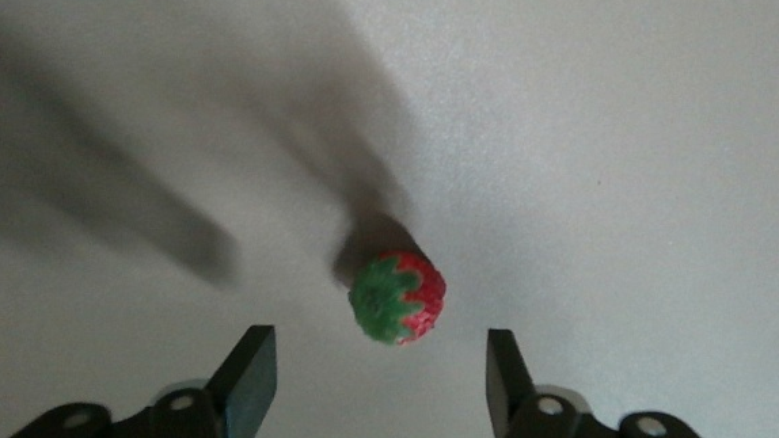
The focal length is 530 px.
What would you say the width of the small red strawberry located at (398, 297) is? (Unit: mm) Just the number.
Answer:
32
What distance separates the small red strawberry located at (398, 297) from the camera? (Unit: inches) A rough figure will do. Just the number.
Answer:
7
